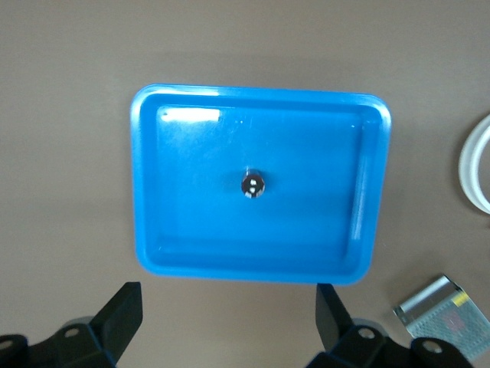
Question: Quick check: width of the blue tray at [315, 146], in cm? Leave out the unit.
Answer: 33.0

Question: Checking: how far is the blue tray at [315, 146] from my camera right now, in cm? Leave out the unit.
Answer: 41.2

